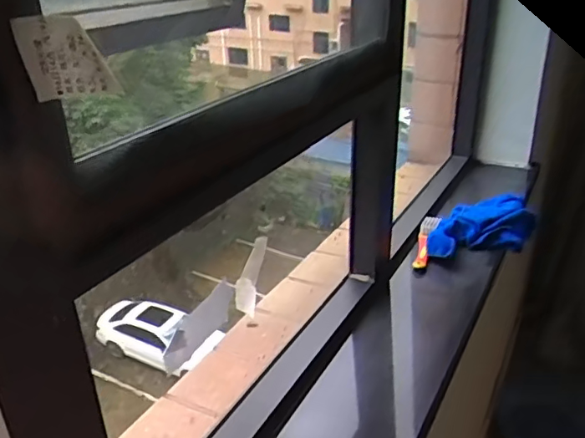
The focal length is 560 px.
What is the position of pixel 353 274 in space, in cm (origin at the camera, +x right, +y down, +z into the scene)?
(9.5, 8.8, 88.1)

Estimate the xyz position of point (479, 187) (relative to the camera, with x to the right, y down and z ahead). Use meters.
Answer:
(0.450, -0.075, 1.346)

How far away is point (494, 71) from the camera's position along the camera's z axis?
1641 millimetres

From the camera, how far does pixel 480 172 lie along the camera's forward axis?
1.349m

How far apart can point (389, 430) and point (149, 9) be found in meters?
0.926

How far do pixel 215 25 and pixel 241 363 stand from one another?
46.8 centimetres

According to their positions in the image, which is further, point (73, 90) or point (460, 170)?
point (460, 170)

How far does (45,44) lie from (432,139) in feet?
4.063

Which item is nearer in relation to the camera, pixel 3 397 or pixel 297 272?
pixel 3 397

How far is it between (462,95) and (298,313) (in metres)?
0.996

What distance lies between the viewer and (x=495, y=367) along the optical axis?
7.761ft

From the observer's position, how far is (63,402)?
35.0 cm

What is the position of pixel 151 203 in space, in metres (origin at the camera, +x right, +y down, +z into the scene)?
(-0.096, -0.011, 0.380)

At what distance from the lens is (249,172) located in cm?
49.9

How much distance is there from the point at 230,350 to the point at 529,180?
2.903 ft

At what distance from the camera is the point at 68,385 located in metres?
0.351

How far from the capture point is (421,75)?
130.9cm

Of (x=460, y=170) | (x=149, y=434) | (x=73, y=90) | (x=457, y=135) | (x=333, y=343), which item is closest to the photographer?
(x=73, y=90)

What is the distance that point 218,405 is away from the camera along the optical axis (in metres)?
0.699

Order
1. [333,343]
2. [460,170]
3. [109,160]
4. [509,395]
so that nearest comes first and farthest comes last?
[109,160] → [333,343] → [460,170] → [509,395]

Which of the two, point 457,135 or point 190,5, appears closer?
point 190,5

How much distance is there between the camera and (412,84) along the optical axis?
4.236 ft

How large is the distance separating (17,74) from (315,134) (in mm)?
350
